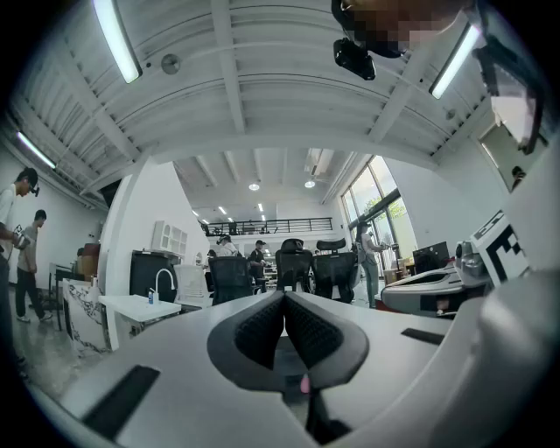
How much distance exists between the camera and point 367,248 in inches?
80.36

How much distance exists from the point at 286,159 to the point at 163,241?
4967 millimetres

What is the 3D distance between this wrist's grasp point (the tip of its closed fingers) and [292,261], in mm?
1354

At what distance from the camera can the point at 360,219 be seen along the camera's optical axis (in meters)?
4.707

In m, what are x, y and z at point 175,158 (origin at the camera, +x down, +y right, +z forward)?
(-0.959, -1.502, 1.478)

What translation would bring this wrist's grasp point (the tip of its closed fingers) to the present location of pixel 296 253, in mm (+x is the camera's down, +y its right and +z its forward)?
(253, 164, 1333)

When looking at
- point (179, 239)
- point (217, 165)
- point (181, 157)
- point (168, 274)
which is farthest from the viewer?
point (217, 165)

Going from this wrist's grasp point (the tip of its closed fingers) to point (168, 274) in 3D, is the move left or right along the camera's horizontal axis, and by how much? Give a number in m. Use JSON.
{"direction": "left", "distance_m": 1.383}

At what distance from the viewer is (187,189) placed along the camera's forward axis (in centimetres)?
596.3

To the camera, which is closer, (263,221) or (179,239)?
(179,239)

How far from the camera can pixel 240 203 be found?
6.272 m

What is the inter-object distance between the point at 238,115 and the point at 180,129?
0.912 metres

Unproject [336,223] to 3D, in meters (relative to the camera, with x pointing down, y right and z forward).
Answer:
(-0.103, 2.588, 5.877)

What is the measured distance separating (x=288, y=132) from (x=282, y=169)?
15.245 feet

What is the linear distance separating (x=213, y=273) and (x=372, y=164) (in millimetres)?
5304

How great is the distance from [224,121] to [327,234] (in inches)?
220.76

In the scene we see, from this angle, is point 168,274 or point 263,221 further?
point 263,221

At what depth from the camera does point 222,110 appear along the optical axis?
1.204 m

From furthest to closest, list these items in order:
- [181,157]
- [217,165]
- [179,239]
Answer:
[217,165] > [179,239] > [181,157]

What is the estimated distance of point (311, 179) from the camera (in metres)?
5.955

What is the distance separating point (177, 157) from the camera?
4.771 ft

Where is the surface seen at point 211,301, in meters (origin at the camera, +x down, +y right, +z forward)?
(0.866, -0.791, 1.291)

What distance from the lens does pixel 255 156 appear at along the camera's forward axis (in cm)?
494.4

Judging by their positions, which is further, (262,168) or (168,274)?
(262,168)

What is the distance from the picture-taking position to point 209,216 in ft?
20.620

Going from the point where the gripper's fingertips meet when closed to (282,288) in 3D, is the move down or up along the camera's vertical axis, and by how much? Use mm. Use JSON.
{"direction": "down", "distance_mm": 616}

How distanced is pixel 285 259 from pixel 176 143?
2.095 metres
